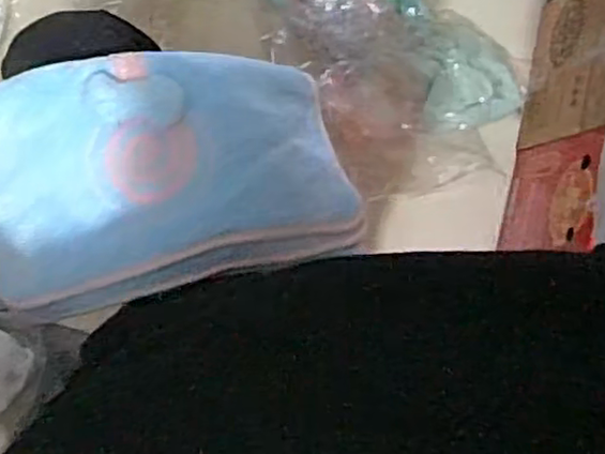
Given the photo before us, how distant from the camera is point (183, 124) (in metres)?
0.51

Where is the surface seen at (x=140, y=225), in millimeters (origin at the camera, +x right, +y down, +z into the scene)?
(-118, -1, 508)

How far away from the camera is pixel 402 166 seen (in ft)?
3.06

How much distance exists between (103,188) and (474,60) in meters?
0.57

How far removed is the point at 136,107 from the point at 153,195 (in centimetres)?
6.4

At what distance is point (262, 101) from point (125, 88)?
116mm

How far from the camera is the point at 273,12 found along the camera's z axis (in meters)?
0.93

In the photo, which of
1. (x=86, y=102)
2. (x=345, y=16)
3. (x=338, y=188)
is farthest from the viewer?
(x=345, y=16)

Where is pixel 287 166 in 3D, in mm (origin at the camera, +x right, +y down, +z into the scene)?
(-12, -47, 549)

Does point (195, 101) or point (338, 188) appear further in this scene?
point (338, 188)

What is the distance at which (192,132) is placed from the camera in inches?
20.24

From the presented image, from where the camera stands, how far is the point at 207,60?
533 millimetres

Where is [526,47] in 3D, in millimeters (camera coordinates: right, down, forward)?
(305, -245, 968)

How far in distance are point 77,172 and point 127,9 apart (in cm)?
42.8

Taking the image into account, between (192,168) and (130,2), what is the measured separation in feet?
1.44

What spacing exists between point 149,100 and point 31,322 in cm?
19.8

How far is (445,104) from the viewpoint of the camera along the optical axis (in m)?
0.87

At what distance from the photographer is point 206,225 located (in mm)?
508

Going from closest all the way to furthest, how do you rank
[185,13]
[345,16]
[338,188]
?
[338,188] → [345,16] → [185,13]

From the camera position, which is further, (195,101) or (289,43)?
(289,43)

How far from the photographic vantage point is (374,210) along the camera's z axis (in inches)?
35.51

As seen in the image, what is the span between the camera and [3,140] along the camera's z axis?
506mm

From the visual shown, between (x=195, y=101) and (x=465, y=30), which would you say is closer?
(x=195, y=101)
